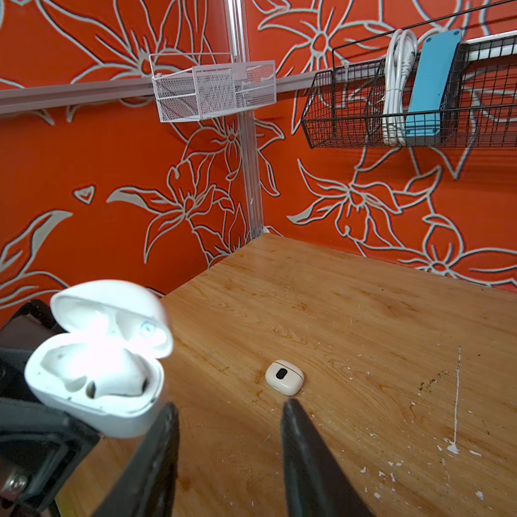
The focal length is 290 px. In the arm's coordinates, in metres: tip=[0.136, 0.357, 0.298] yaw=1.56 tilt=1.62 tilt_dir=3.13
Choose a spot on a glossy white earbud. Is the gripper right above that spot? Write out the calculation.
Glossy white earbud: pixel (120, 373)
Spot straight below the gripper: below the picture
Gap right in the picture ≈ -0.034 m
Gap up in the picture ≈ 0.008 m
Picture right, in the arm's axes = (cos(yaw), sin(yaw)) = (cos(1.56), sin(1.56)) = (0.011, 1.000)
Picture up, in the arm's axes = (-sin(yaw), cos(yaw)) = (-1.000, 0.011)
Move = gap right × picture right + gap up × picture up = -0.034 × (0.011, 1.000) + 0.008 × (-1.000, 0.011) = (-0.008, -0.034) m
Target = tip + move = (0.136, 0.357) + (-0.008, -0.034) = (0.128, 0.323) m
Distance to move = √((-0.008)² + (-0.034)²) = 0.035 m
Lined up (within 0.02 m)? 0.035 ≥ 0.02, so no
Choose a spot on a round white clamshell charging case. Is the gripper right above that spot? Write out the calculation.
Round white clamshell charging case: pixel (120, 420)
Spot straight below the gripper: below the picture
Gap right in the picture ≈ -0.035 m
Gap up in the picture ≈ 0.000 m
Picture right, in the arm's axes = (cos(yaw), sin(yaw)) = (cos(1.56), sin(1.56)) = (0.011, 1.000)
Picture up, in the arm's axes = (-sin(yaw), cos(yaw)) = (-1.000, 0.011)
Move = gap right × picture right + gap up × picture up = -0.035 × (0.011, 1.000) + 0.000 × (-1.000, 0.011) = (0.000, -0.035) m
Target = tip + move = (0.136, 0.357) + (0.000, -0.035) = (0.136, 0.322) m
Distance to move = √(0.000² + (-0.035)²) = 0.035 m
Lined up (within 0.02 m)? 0.035 ≥ 0.02, so no
